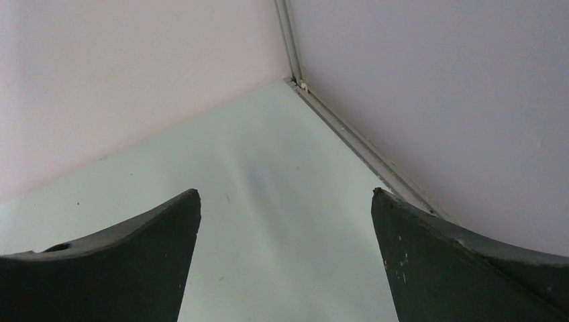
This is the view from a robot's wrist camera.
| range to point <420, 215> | 0.105 m |
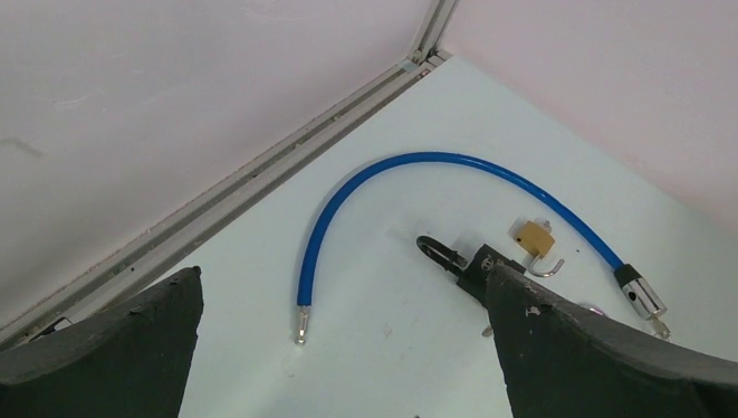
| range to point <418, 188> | 0.535 m |
